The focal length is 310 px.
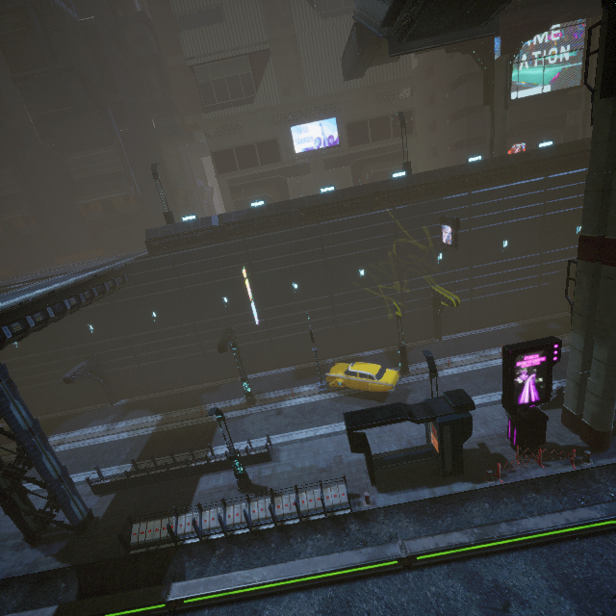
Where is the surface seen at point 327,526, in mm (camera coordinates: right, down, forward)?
(918, 10186, 14328)

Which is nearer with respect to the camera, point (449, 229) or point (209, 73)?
point (449, 229)

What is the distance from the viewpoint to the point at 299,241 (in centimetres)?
2452

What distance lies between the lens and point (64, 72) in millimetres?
29703

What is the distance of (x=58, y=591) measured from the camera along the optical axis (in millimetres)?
14312

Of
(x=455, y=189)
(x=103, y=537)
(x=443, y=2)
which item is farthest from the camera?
(x=455, y=189)

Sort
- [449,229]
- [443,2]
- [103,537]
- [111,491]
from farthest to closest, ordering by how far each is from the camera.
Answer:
[449,229], [111,491], [103,537], [443,2]

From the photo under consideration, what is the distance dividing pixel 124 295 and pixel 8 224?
2441cm

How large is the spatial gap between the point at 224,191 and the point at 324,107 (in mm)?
15823

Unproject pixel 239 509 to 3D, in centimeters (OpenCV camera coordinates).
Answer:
(-333, 977, 1492)

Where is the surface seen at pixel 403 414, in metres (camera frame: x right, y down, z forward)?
(4.47, 4.96, 14.38)

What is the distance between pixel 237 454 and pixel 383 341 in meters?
16.7

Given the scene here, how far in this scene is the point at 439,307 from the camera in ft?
85.3

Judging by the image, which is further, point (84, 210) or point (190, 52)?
point (84, 210)

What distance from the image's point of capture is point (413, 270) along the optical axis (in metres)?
26.0

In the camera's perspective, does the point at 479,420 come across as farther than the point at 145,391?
No

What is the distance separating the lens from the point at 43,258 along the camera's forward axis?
3844 cm

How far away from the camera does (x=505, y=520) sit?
13.1m

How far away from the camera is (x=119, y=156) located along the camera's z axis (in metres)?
34.8

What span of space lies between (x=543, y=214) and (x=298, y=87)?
27.7m

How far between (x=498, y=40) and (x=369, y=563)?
141 feet

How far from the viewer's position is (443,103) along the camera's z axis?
35656mm

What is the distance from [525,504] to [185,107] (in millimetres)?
46810
